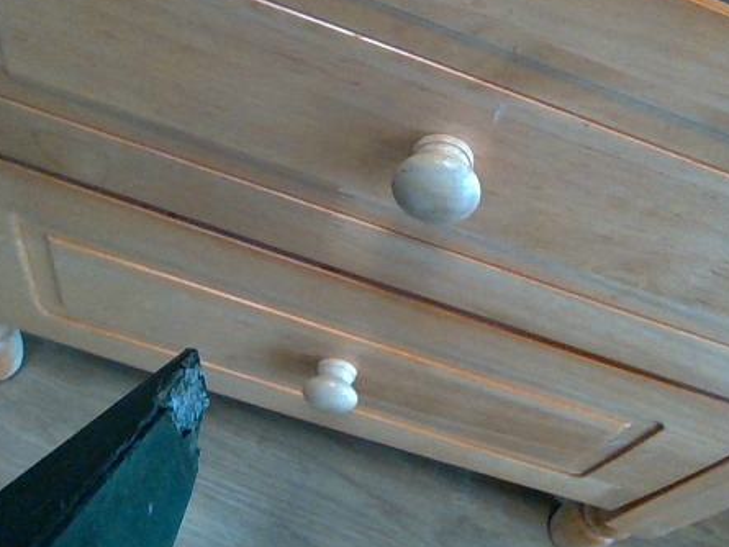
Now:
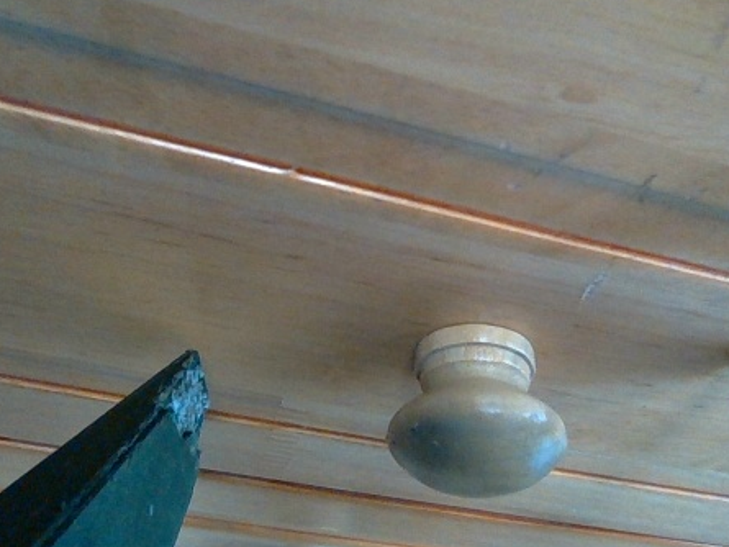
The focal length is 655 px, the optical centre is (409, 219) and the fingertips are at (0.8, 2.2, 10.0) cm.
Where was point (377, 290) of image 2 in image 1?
[393, 107]
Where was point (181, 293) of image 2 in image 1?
[298, 103]
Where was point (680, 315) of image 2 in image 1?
[545, 135]
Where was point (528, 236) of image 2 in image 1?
[465, 78]
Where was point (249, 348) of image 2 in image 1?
[326, 145]
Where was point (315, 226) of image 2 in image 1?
[366, 66]
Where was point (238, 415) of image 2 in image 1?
[312, 201]
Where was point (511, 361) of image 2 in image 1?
[458, 153]
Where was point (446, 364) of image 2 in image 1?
[424, 150]
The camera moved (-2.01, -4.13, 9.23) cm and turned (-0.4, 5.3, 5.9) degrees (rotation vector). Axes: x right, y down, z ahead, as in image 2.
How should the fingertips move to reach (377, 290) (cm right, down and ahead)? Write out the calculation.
Match in image 1: (393, 107)
Lens distortion: small
Without the rotation = (393, 107) rotated by (0.4, -5.3, -5.9) degrees = (320, 107)
Disparity in y = 107 - 290 = -183 px
Pixels from centre = 107 - 219 = -112 px
Depth = (focal length * move down - pixels from centre * move ahead) / disparity = (655 * (-4.13) - (-112) * 9.23) / (-183) = (-2705.15 - (-1033.76)) / (-183) = -1671.39 / (-183) = 9.1 cm
Right of the camera = (x - centre x) * depth / focal length = (377 - 409) * 9.1 / 655 = -0.4 cm
Down from the camera = (y - centre y) * depth / focal length = (290 - 219) * 9.1 / 655 = 1.0 cm
Offset = (right, down, depth) - fingertips = (-0.4, 1.0, 9.1) - (0.8, 2.2, 10.0) = (-1.2, -1.2, -0.9) cm
Between the fingers? maybe
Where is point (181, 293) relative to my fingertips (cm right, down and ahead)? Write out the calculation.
Match in image 1: (298, 103)
Lens distortion: small
Without the rotation = (298, 103) rotated by (0.4, -5.3, -5.9) degrees = (222, 111)
Disparity in y = 111 - 293 = -182 px
Pixels from centre = 111 - 219 = -108 px
Depth = (focal length * move down - pixels from centre * move ahead) / disparity = (655 * (-4.13) - (-108) * 9.23) / (-182) = (-2705.15 - (-996.84)) / (-182) = -1708.31 / (-182) = 9.4 cm
Right of the camera = (x - centre x) * depth / focal length = (181 - 409) * 9.4 / 655 = -3.3 cm
Down from the camera = (y - centre y) * depth / focal length = (293 - 219) * 9.4 / 655 = 1.1 cm
Offset = (right, down, depth) - fingertips = (-3.3, 1.1, 9.4) - (0.8, 2.2, 10.0) = (-4.1, -1.1, -0.6) cm
Between the fingers? maybe
